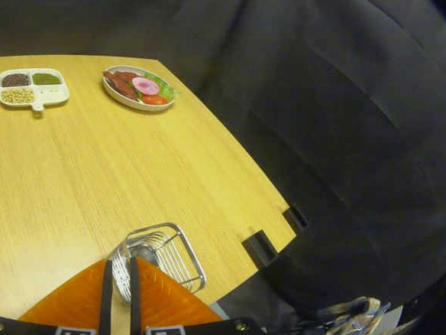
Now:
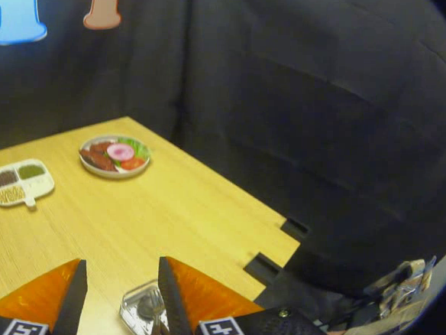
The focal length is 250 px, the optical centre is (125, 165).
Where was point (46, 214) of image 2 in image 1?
[52, 124]
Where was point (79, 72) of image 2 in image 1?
[126, 3]
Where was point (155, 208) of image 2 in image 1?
[166, 150]
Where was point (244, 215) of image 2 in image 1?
[250, 184]
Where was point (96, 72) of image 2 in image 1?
[143, 8]
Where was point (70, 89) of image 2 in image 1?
[111, 17]
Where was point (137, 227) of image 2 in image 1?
[144, 164]
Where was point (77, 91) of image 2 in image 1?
[117, 21]
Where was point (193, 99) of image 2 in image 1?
[229, 63]
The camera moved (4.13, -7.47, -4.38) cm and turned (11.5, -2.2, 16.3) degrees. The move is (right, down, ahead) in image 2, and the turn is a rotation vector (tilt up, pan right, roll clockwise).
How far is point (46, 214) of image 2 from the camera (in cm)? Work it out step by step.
In image 1: (52, 124)
Lens distortion: too large to triangulate
Depth by eye ≈ 55.2 cm
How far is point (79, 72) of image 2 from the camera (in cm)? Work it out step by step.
In image 1: (126, 3)
Lens distortion: too large to triangulate
Depth by eye ≈ 81.8 cm
